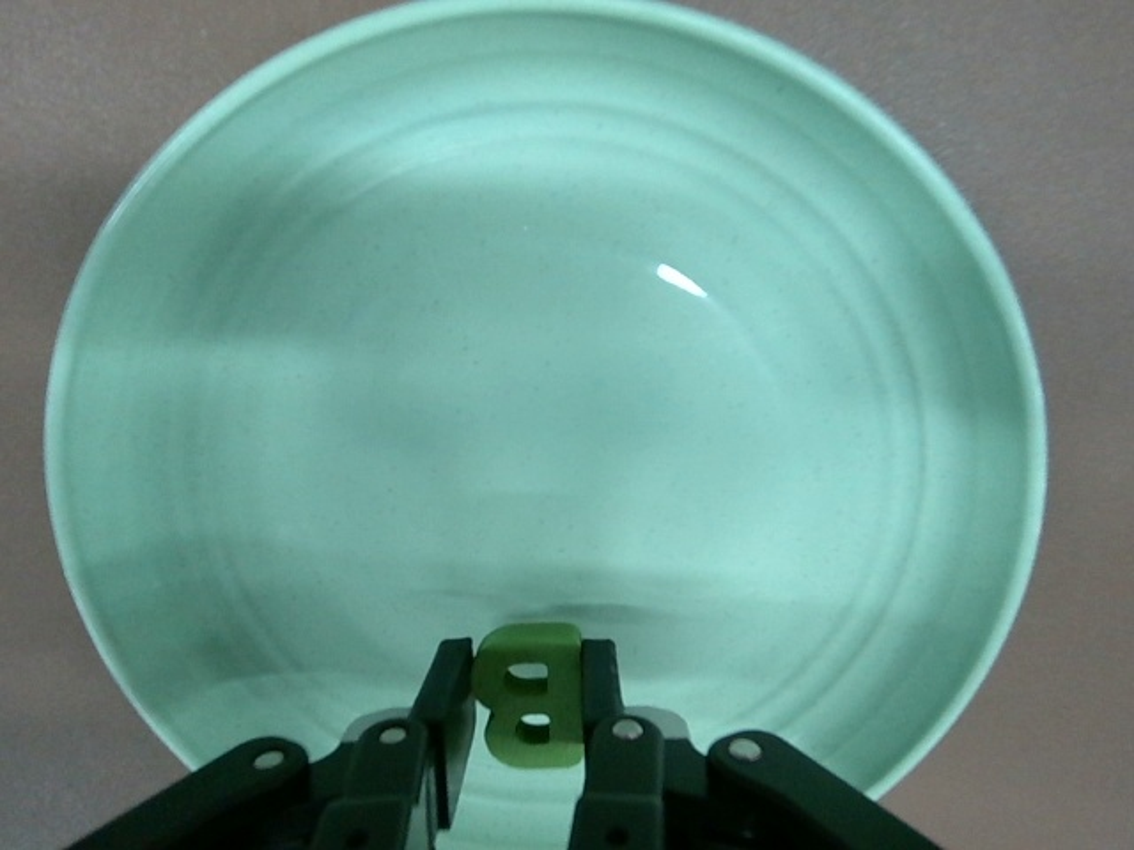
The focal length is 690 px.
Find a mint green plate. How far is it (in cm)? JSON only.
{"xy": [518, 310], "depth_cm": 14.6}
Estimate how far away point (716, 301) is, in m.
0.144
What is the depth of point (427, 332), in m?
0.148
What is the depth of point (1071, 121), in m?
0.136
